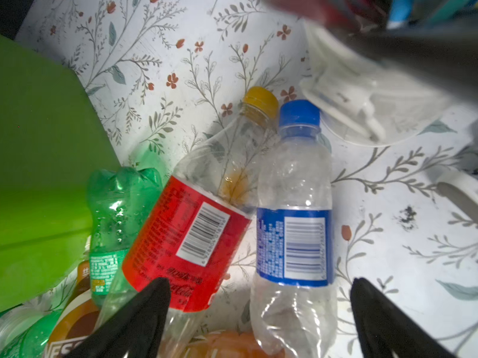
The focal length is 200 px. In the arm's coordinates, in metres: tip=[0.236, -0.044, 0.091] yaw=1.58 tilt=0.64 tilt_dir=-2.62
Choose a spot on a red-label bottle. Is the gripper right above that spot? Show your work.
Red-label bottle: at (189, 236)
Spot straight below the gripper: (275, 267)
Gap right in the image ~ -0.051 m
Gap up in the image ~ 0.017 m
Image right, in the arm's axes = (cos(yaw), sin(yaw)) = (cos(1.58), sin(1.58)) = (-0.009, 1.000)
Image up, in the arm's axes = (-sin(yaw), cos(yaw)) = (-1.000, -0.009)
Move = gap right * image right + gap up * image up = -0.051 * (-0.009, 1.000) + 0.017 * (-1.000, -0.009) = (-0.017, -0.051) m
New position = tip + move = (0.236, -0.044) + (-0.017, -0.051) = (0.219, -0.095) m
Distance to move = sqrt((-0.017)**2 + (-0.051)**2) = 0.054 m
Lined up (within 0.02 m)? 0.054 >= 0.02, so no
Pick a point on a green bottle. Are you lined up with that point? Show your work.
Green bottle: at (117, 210)
Spot straight below the gripper: (275, 267)
Gap right in the image ~ -0.140 m
Gap up in the image ~ 0.028 m
Image right, in the arm's axes = (cos(yaw), sin(yaw)) = (cos(1.58), sin(1.58)) = (-0.009, 1.000)
Image up, in the arm's axes = (-sin(yaw), cos(yaw)) = (-1.000, -0.009)
Move = gap right * image right + gap up * image up = -0.140 * (-0.009, 1.000) + 0.028 * (-1.000, -0.009) = (-0.027, -0.140) m
New position = tip + move = (0.236, -0.044) + (-0.027, -0.140) = (0.209, -0.184) m
Distance to move = sqrt((-0.027)**2 + (-0.140)**2) = 0.143 m
Lined up (within 0.02 m)? 0.143 >= 0.02, so no
